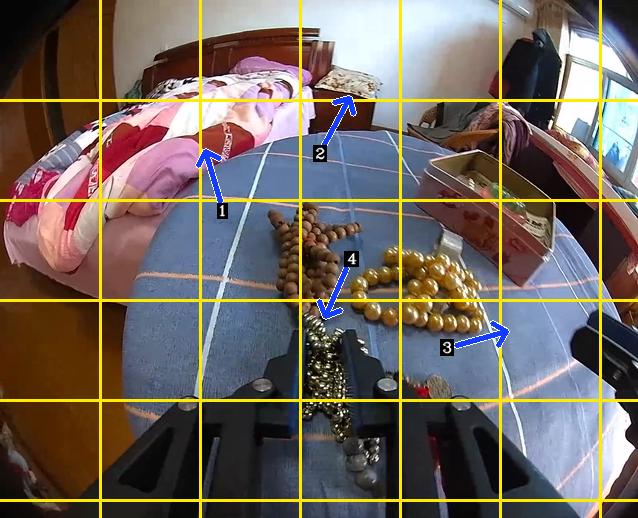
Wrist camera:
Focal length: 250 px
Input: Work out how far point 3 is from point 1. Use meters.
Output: 0.586
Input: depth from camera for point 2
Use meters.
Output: 1.639
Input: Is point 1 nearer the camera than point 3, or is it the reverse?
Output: point 3
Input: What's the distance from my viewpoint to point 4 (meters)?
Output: 0.141
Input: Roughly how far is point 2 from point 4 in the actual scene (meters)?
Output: 2.127
